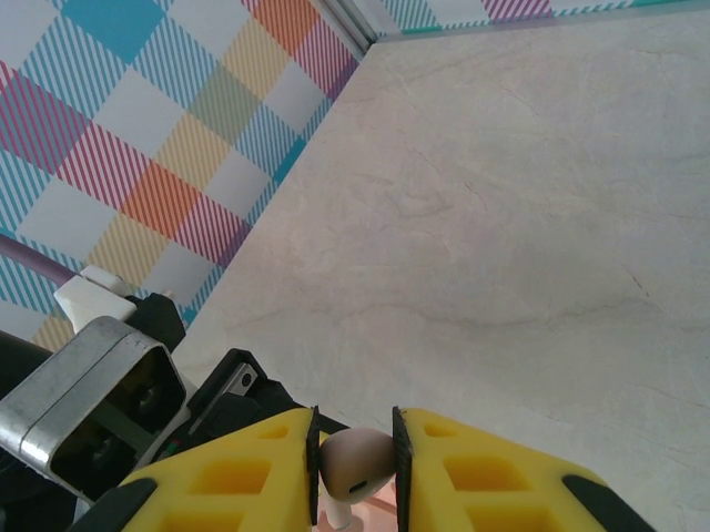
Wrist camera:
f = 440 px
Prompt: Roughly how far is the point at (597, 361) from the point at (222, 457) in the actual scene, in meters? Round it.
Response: About 0.31 m.

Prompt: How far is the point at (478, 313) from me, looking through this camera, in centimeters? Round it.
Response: About 38 cm.

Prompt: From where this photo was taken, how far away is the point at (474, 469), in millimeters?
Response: About 69 mm.

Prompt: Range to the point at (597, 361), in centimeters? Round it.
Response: About 31 cm.

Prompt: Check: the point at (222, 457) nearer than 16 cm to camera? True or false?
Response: True.

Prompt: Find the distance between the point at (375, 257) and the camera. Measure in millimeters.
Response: About 489 mm.

